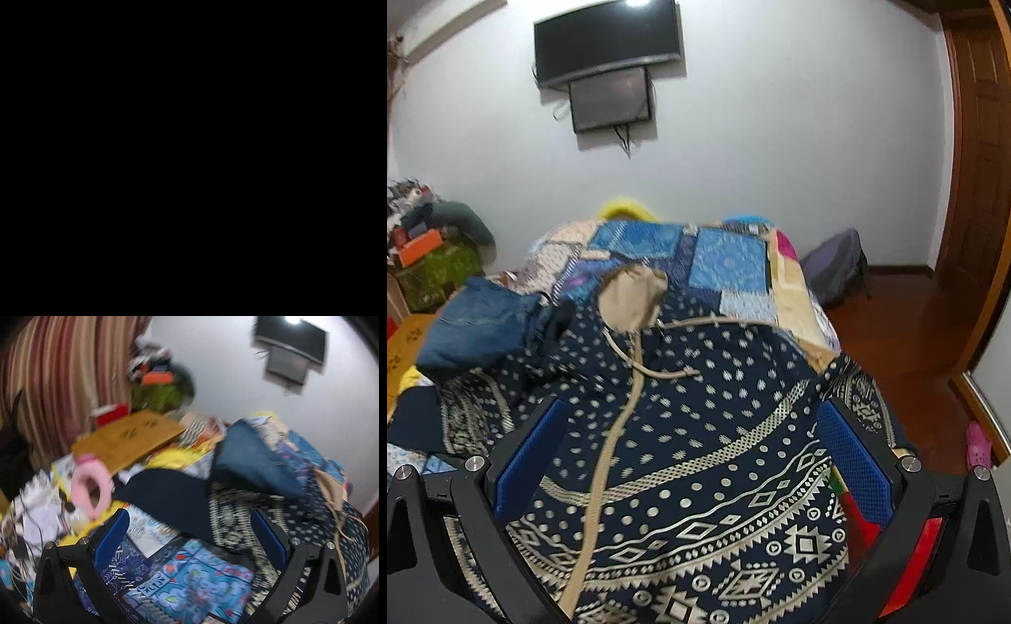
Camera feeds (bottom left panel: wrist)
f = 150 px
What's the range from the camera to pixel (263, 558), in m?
0.215m
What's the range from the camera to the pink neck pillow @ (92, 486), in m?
0.400m
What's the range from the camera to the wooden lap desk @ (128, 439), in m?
0.560m
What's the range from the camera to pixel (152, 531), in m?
0.253m
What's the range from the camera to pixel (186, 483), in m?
0.319m
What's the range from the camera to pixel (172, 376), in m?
1.176m
